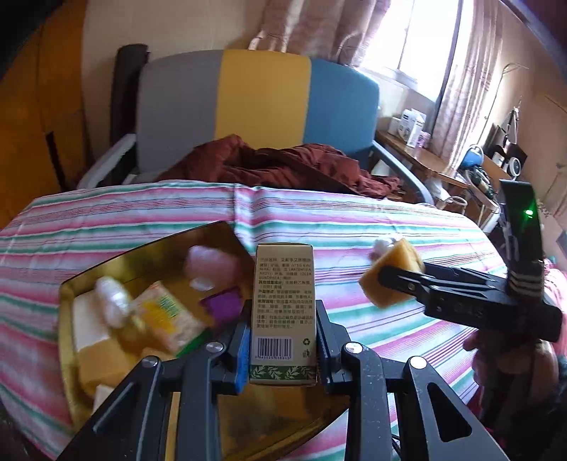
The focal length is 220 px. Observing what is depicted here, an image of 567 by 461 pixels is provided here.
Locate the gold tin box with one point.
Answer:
(67, 301)

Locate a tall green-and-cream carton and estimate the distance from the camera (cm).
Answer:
[282, 312], 9.7 cm

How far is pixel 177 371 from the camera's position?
6.5 centimetres

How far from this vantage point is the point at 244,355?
0.266 feet

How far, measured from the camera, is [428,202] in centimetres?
67.6

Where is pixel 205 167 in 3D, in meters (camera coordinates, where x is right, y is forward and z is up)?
(-0.199, 0.511, 0.209)

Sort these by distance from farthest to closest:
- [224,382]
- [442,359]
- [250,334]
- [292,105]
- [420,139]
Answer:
[420,139] > [292,105] > [442,359] > [250,334] > [224,382]

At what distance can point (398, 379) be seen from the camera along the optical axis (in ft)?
0.202

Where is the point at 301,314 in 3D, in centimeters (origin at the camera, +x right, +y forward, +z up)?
(0.9, 9.7, -3.0)

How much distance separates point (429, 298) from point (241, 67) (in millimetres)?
976

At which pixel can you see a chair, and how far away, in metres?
(262, 106), 0.763 metres

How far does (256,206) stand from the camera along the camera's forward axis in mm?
427

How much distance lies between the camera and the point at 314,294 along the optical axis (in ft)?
0.331

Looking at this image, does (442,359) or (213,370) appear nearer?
(213,370)

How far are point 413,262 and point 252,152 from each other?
0.523 meters

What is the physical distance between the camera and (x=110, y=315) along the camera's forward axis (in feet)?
0.636

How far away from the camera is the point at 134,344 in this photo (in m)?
0.206

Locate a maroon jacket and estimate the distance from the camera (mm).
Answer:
[283,166], 555 mm

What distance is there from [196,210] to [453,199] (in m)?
1.399

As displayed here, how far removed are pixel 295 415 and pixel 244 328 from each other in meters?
0.179

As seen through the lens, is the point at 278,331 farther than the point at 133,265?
No
